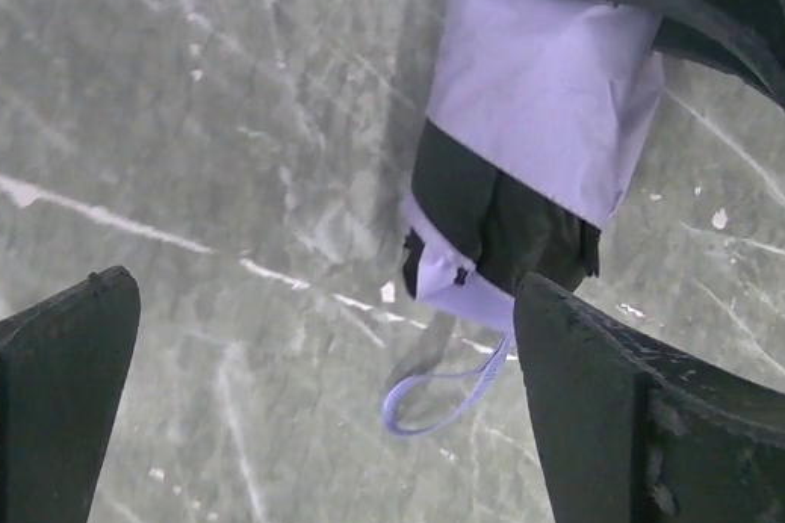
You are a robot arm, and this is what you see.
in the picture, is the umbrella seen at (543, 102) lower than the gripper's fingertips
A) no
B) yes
A
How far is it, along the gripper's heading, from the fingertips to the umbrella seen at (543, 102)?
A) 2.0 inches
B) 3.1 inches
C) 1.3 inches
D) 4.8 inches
B
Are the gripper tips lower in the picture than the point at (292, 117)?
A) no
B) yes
B
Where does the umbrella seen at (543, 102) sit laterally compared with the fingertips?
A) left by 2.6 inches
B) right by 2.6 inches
B
